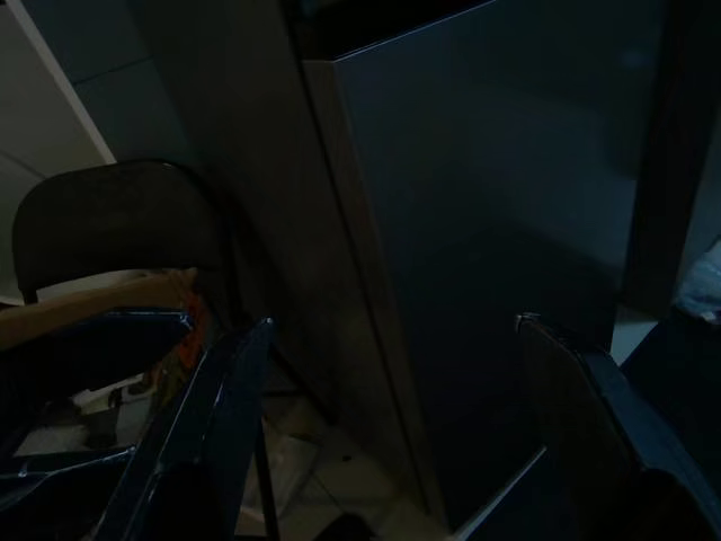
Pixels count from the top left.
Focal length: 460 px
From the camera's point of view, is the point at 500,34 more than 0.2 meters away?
Yes.
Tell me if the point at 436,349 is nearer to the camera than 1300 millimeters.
Yes.
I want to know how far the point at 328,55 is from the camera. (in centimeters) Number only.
33.1
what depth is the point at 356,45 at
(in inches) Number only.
13.1
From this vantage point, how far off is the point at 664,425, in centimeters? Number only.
7.4
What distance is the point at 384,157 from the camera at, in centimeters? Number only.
38.1
